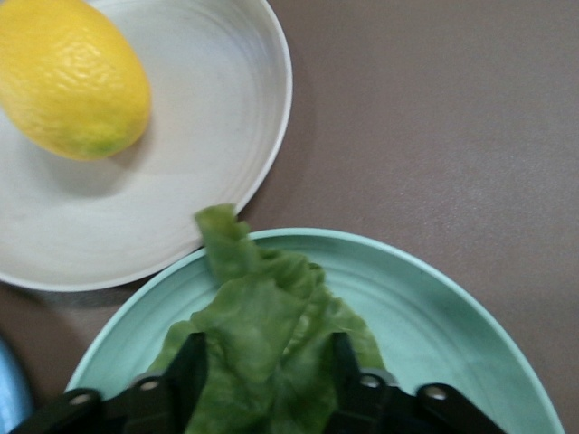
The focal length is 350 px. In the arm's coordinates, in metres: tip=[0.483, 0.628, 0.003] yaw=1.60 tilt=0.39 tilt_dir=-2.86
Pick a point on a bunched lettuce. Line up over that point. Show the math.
Bunched lettuce: pixel (268, 335)
Going straight down, the gripper lands at: (268, 345)
Gap right in the picture ≈ 0.003 m
Gap up in the picture ≈ 0.006 m
Picture right, in the arm's axes = (cos(yaw), sin(yaw)) = (cos(1.60), sin(1.60)) = (-0.029, 1.000)
Picture up, in the arm's axes = (-sin(yaw), cos(yaw)) = (-1.000, -0.029)
Move = gap right × picture right + gap up × picture up = 0.003 × (-0.029, 1.000) + 0.006 × (-1.000, -0.029) = (-0.006, 0.003) m
Goal = tip + move = (0.483, 0.628) + (-0.006, 0.003) = (0.477, 0.631) m
Length of the move = √((-0.006)² + 0.003²) = 0.007 m
Already lined up (within 0.02 m)? 0.007 < 0.02, so yes
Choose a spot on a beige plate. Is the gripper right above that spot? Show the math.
Beige plate: pixel (217, 136)
Going straight down, the gripper lands at: (268, 345)
Gap right in the picture ≈ -0.027 m
Gap up in the picture ≈ 0.106 m
Picture right, in the arm's axes = (cos(yaw), sin(yaw)) = (cos(1.60), sin(1.60)) = (-0.029, 1.000)
Picture up, in the arm's axes = (-sin(yaw), cos(yaw)) = (-1.000, -0.029)
Move = gap right × picture right + gap up × picture up = -0.027 × (-0.029, 1.000) + 0.106 × (-1.000, -0.029) = (-0.105, -0.030) m
Goal = tip + move = (0.483, 0.628) + (-0.105, -0.030) = (0.378, 0.598) m
Length of the move = √((-0.105)² + (-0.030)²) = 0.109 m
Lined up (within 0.02 m)? 0.109 ≥ 0.02, so no
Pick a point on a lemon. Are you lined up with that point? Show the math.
Lemon: pixel (72, 81)
Going straight down, the gripper lands at: (268, 345)
Gap right in the picture ≈ -0.070 m
Gap up in the picture ≈ 0.105 m
Picture right, in the arm's axes = (cos(yaw), sin(yaw)) = (cos(1.60), sin(1.60)) = (-0.029, 1.000)
Picture up, in the arm's axes = (-sin(yaw), cos(yaw)) = (-1.000, -0.029)
Move = gap right × picture right + gap up × picture up = -0.070 × (-0.029, 1.000) + 0.105 × (-1.000, -0.029) = (-0.103, -0.073) m
Goal = tip + move = (0.483, 0.628) + (-0.103, -0.073) = (0.380, 0.555) m
Length of the move = √((-0.103)² + (-0.073)²) = 0.126 m
Lined up (within 0.02 m)? 0.126 ≥ 0.02, so no
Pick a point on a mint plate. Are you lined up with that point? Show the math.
Mint plate: pixel (434, 316)
Going straight down, the gripper lands at: (268, 345)
Gap right in the picture ≈ 0.074 m
Gap up in the picture ≈ 0.012 m
Picture right, in the arm's axes = (cos(yaw), sin(yaw)) = (cos(1.60), sin(1.60)) = (-0.029, 1.000)
Picture up, in the arm's axes = (-sin(yaw), cos(yaw)) = (-1.000, -0.029)
Move = gap right × picture right + gap up × picture up = 0.074 × (-0.029, 1.000) + 0.012 × (-1.000, -0.029) = (-0.014, 0.074) m
Goal = tip + move = (0.483, 0.628) + (-0.014, 0.074) = (0.469, 0.702) m
Length of the move = √((-0.014)² + 0.074²) = 0.075 m
Lined up (within 0.02 m)? 0.075 ≥ 0.02, so no
